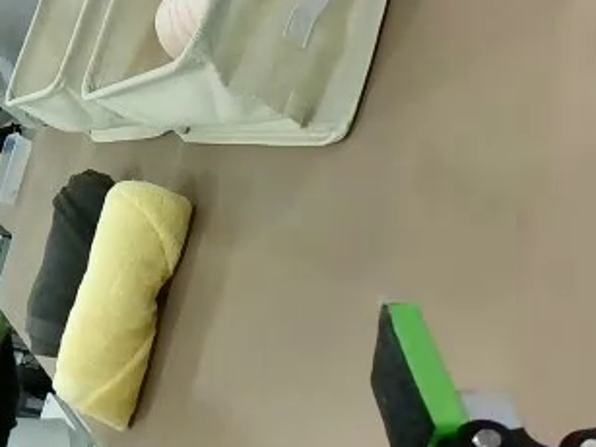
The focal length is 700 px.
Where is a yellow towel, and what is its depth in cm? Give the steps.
Position in the image: (142, 226)
Edges: (86, 415), (153, 186)
Size in pixels = sqrt((153 - 86)**2 + (415 - 186)**2) = 239 px
Real size ~ 21.2 cm
Distance = focal length * real size / size in pixels = 700 * 21.2 / 239 = 62.1 cm
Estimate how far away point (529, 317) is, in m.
0.305
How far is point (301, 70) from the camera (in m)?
0.458
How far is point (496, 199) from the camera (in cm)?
34.7
